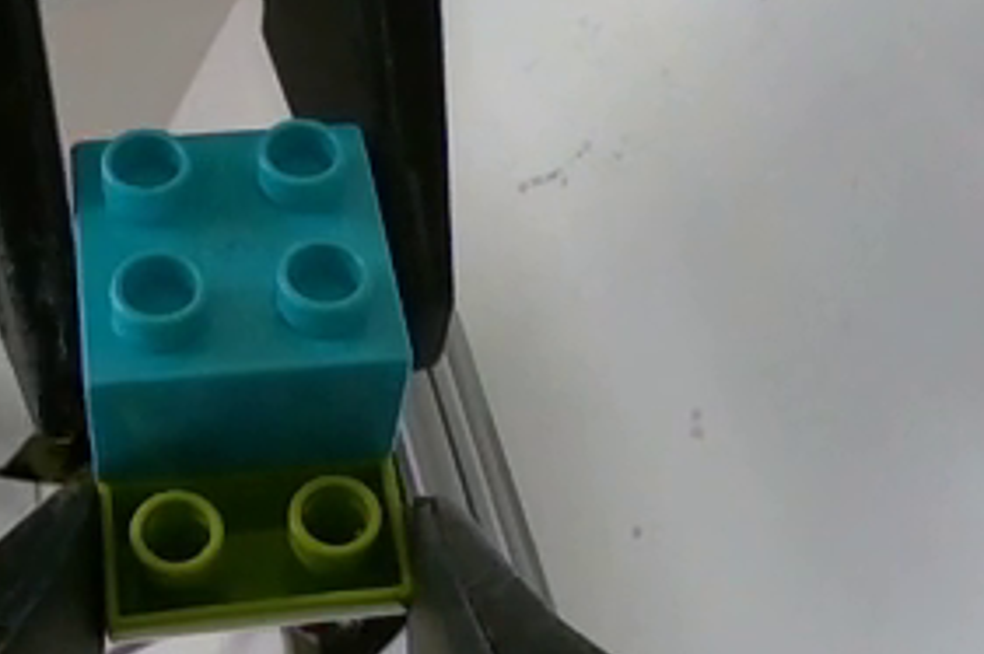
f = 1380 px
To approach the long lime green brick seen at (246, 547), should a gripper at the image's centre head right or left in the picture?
left
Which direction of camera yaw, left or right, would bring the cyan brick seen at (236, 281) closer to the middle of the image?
left
